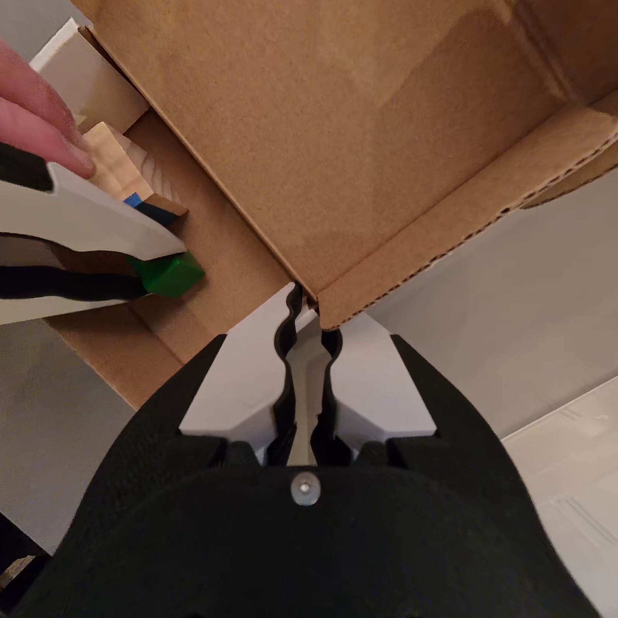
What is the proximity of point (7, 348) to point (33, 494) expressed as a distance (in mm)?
124

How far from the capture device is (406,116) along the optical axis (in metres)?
0.087

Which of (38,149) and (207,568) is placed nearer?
(207,568)

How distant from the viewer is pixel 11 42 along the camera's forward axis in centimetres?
15.3

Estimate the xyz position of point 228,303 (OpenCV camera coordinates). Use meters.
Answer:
(-0.055, -0.004, 0.175)

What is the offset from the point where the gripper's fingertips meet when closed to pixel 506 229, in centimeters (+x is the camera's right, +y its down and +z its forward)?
(12.4, -3.5, 1.1)

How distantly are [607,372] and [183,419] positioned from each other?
0.260 metres

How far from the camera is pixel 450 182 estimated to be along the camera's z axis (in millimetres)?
90

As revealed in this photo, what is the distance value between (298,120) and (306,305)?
0.075m

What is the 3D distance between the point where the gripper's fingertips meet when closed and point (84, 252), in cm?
14.3

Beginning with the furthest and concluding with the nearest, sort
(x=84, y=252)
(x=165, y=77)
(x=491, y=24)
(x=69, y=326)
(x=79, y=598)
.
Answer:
(x=84, y=252), (x=69, y=326), (x=165, y=77), (x=491, y=24), (x=79, y=598)

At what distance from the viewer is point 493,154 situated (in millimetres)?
83

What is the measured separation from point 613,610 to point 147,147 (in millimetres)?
305

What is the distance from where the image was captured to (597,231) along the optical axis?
16.1 centimetres

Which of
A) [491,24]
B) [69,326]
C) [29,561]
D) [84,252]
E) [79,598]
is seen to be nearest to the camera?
[79,598]

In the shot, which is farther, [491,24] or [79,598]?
[491,24]

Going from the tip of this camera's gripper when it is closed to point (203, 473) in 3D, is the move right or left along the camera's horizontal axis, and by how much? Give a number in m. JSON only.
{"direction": "left", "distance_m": 0.021}

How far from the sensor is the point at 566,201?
0.521ft

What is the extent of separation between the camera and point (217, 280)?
17.2 centimetres

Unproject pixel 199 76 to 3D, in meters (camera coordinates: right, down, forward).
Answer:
(-0.043, -0.091, 0.102)

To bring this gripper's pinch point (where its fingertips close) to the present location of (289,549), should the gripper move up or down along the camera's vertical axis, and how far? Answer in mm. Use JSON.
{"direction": "down", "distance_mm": 54}

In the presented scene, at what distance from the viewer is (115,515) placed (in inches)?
1.92

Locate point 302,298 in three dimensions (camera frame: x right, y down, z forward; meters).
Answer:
(-0.003, -0.005, 0.130)

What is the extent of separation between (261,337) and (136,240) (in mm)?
71

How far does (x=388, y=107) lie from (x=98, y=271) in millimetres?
183

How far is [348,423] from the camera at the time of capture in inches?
2.74

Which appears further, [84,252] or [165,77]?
[84,252]
